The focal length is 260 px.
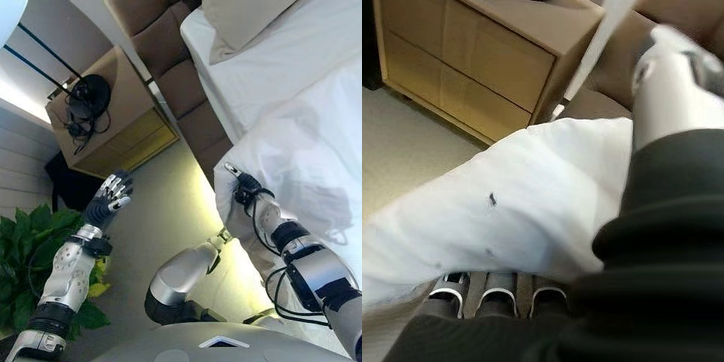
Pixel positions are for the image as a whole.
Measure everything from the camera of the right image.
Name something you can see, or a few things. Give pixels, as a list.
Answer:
- white cloth [508, 201]

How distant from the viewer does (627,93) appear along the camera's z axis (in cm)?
68.5

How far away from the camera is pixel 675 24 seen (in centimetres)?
62.9

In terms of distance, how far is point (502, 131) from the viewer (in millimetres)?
662

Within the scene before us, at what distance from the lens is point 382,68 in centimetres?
67.9
